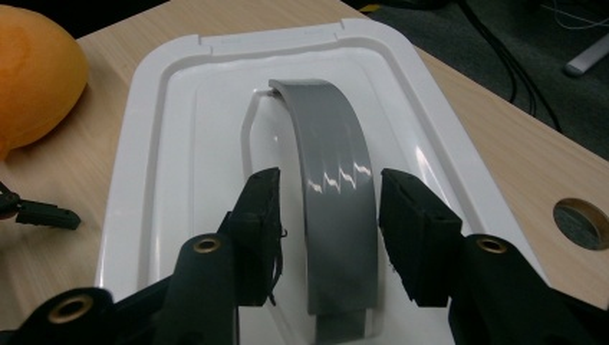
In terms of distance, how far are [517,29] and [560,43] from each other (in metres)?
0.192

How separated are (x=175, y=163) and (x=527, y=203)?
1.024ft

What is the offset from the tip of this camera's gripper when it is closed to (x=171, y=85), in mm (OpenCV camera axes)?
(-132, -87, 178)

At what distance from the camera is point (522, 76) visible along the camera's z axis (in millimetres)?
1312

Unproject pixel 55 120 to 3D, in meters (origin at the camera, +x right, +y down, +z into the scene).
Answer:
(-0.240, -0.050, 0.298)

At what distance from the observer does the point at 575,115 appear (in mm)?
1206

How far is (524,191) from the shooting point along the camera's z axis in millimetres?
291

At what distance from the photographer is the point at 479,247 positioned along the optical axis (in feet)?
0.226

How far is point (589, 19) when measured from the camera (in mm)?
1520

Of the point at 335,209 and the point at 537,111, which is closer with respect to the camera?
the point at 335,209

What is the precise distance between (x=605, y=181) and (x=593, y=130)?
3.918ft

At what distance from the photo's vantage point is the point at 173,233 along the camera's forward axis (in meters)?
0.217

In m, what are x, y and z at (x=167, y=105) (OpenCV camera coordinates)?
(-0.122, -0.059, 0.278)

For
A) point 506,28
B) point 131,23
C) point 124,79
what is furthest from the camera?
point 506,28

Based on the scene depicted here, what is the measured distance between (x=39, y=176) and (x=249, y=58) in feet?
0.752

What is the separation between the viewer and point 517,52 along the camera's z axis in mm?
1395

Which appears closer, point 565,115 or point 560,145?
point 560,145

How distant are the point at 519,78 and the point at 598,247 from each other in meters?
1.312

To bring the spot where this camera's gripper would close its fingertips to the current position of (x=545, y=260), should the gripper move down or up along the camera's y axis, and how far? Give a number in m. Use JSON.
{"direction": "down", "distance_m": 0.067}

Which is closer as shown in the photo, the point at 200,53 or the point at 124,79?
the point at 200,53

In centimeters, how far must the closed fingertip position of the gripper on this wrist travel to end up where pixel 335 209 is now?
0.9

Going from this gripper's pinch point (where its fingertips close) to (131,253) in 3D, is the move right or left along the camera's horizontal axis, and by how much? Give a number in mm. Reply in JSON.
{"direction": "left", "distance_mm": 119}

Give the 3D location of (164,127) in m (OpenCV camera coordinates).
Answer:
(-0.119, -0.038, 0.266)

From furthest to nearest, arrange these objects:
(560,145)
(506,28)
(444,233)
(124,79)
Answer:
1. (506,28)
2. (124,79)
3. (560,145)
4. (444,233)

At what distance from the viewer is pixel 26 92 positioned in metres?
0.269

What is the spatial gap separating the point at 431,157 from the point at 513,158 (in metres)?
0.130

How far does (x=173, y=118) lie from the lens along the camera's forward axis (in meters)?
0.271
